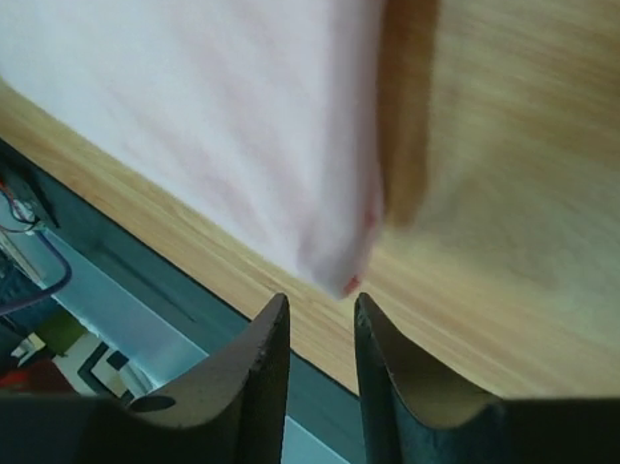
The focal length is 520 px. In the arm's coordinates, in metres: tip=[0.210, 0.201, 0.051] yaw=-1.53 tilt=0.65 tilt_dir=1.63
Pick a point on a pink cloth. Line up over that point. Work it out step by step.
Pink cloth: at (204, 45)
Going straight down, the gripper lands at: (340, 284)
Error right in the image ≈ -0.050 m
Error up in the image ≈ 0.057 m
Image right, in the arm's axes = (cos(yaw), sin(yaw)) = (cos(-1.53), sin(-1.53)) = (0.041, -0.999)
Image up, in the arm's axes = (-sin(yaw), cos(yaw)) = (0.999, 0.041)
Move = error right · image right + error up · image up = -0.050 · (0.041, -0.999) + 0.057 · (0.999, 0.041) = (0.055, 0.052) m
Target = tip + move = (0.210, 0.201) + (0.055, 0.052) = (0.265, 0.253) m
Distance to move = √(0.055² + 0.052²) = 0.076 m
Lined up before moving (within 0.02 m)? 0.076 ≥ 0.02, so no
